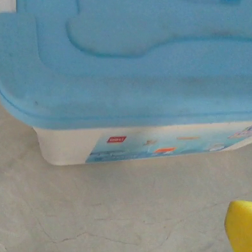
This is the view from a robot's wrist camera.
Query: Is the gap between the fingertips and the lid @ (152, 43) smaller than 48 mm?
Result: No
